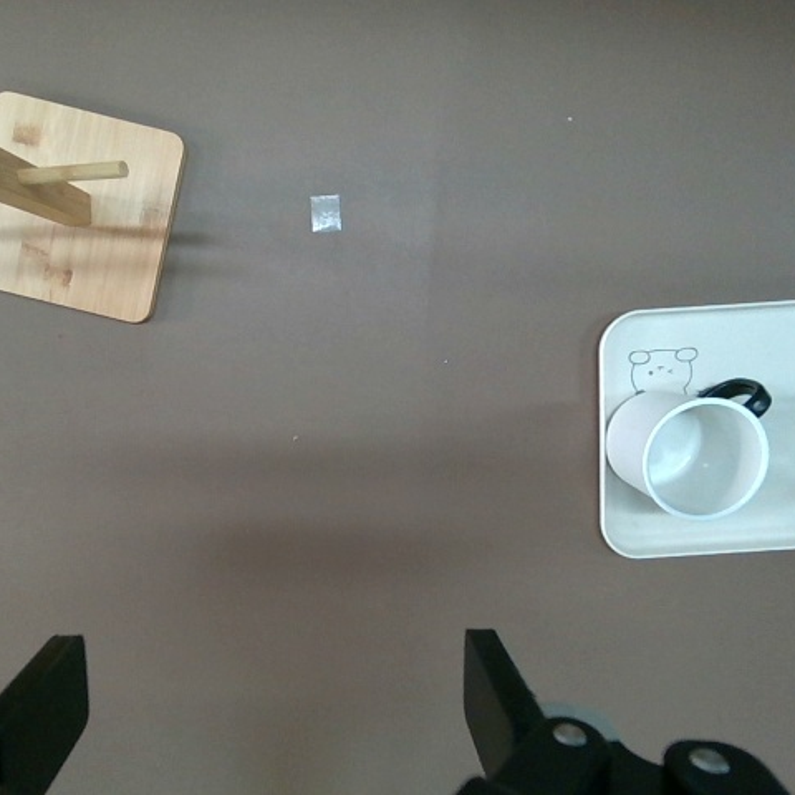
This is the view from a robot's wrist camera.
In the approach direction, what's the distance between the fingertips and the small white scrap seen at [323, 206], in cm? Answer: Something like 39.2 cm.
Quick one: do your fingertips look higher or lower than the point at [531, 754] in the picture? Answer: The fingertips are higher in the picture.
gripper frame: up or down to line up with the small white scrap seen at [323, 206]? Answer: Move up.
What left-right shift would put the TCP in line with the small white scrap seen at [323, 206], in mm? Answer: Maybe 13 mm right.
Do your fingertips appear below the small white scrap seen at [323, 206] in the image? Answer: Yes.
